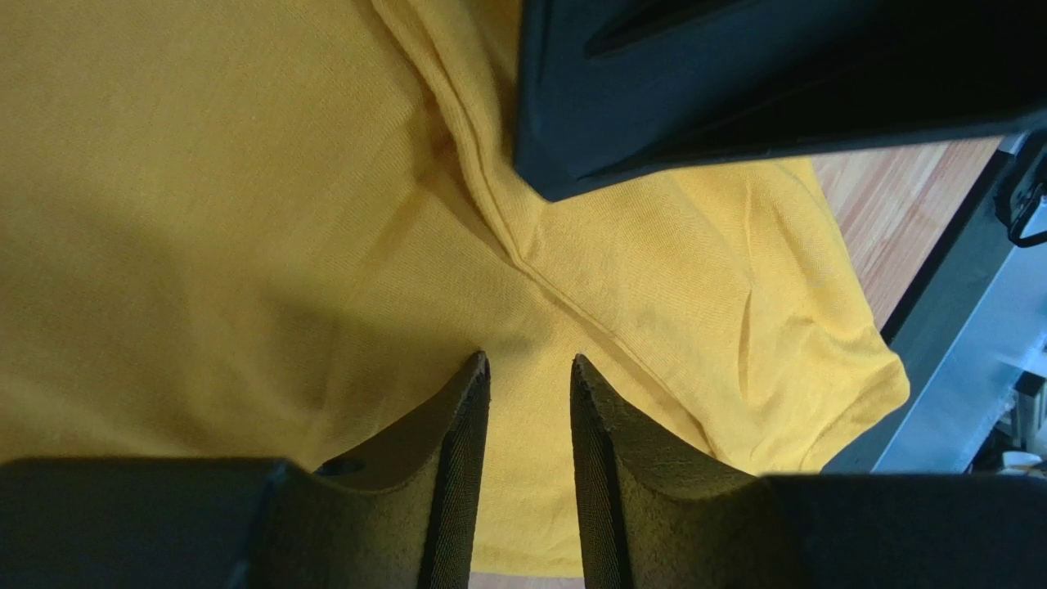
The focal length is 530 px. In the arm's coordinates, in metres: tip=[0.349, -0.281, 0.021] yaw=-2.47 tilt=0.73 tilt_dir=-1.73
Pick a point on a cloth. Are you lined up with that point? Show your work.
Cloth: at (246, 184)
Where the gripper would land if lowered straight down: (519, 360)
Error right in the picture ~ -0.060 m
Error up in the picture ~ 0.056 m
Picture right, in the arm's axes = (cos(yaw), sin(yaw)) = (cos(-2.47), sin(-2.47)) = (-0.783, -0.622)
Picture up, in the arm's axes = (-sin(yaw), cos(yaw)) = (0.622, -0.783)
Move = error right * picture right + error up * picture up = -0.060 * (-0.783, -0.622) + 0.056 * (0.622, -0.783) = (0.082, -0.007) m
Goal = tip + move = (0.349, -0.281) + (0.082, -0.007) = (0.431, -0.288) m
Distance to move = sqrt(0.082**2 + (-0.007)**2) = 0.082 m
Lined up (within 0.02 m)? 0.082 >= 0.02, so no
